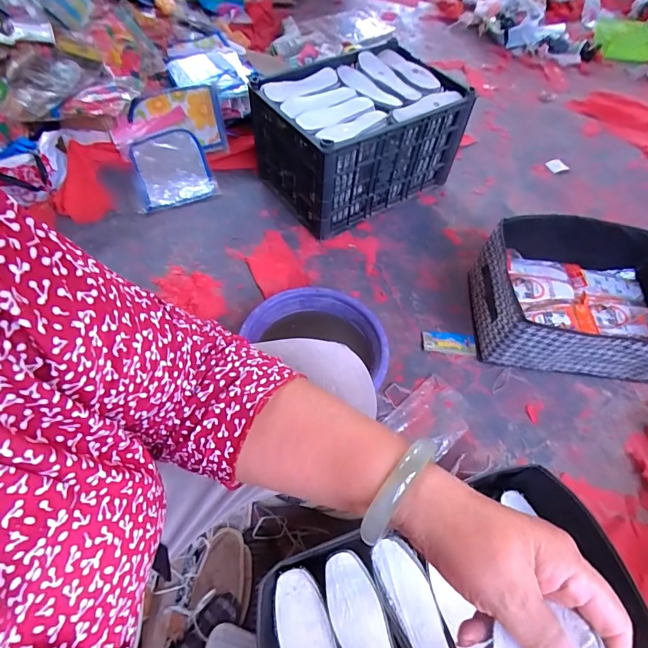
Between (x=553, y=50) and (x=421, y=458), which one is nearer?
(x=421, y=458)

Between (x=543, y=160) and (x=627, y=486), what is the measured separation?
41.15 inches

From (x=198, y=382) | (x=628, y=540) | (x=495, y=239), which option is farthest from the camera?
(x=495, y=239)

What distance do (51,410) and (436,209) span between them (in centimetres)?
119.1

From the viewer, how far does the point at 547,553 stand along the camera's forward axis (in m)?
0.21

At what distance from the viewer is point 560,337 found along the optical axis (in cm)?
77.9

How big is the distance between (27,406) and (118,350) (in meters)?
0.05

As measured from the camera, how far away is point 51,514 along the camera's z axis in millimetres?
198

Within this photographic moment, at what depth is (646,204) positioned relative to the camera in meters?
1.36

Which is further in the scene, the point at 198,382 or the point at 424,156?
the point at 424,156

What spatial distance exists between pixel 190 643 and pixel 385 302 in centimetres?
74.9

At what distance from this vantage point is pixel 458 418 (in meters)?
0.84

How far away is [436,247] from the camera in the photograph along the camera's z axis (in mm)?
1151

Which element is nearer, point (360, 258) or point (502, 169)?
point (360, 258)

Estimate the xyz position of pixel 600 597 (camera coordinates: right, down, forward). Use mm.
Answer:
(140, 138, 208)

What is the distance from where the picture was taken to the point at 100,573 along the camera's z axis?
22.5 centimetres

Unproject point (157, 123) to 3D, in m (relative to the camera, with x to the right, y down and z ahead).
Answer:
(-0.536, -0.647, 1.320)

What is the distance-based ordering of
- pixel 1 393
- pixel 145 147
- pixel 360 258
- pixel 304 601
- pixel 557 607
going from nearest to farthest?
pixel 1 393
pixel 557 607
pixel 304 601
pixel 360 258
pixel 145 147

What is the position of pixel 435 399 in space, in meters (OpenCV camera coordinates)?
(0.235, 0.159, 0.866)

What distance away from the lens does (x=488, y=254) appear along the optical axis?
3.141 ft

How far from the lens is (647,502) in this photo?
2.563 feet

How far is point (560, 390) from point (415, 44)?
1.76m

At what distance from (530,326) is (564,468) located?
300 mm
